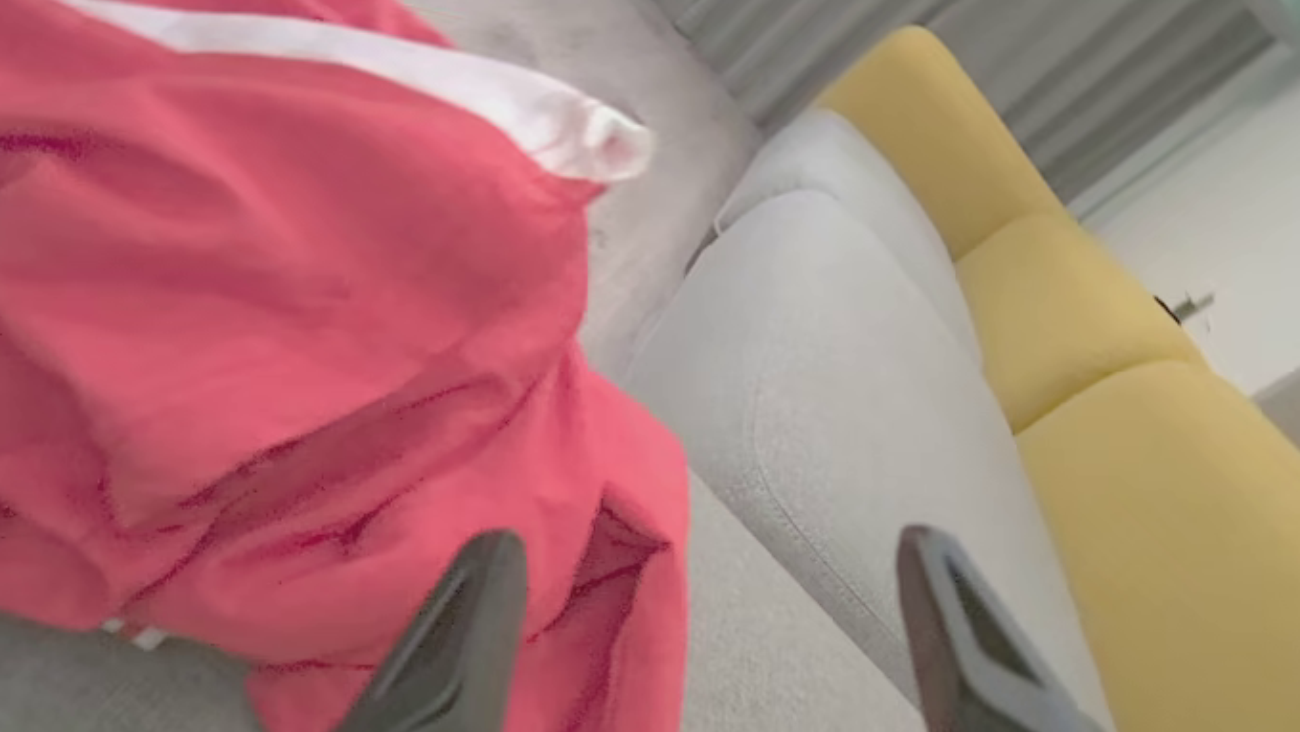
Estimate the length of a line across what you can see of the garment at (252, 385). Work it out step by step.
Physical size ≈ 12.9 cm
Opposite edges: (96, 626), (467, 56)
Size in pixels = √((467 - 96)² + (626 - 56)²) = 680 px
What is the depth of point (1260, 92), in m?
2.924
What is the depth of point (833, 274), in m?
1.112
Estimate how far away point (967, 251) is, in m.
2.700
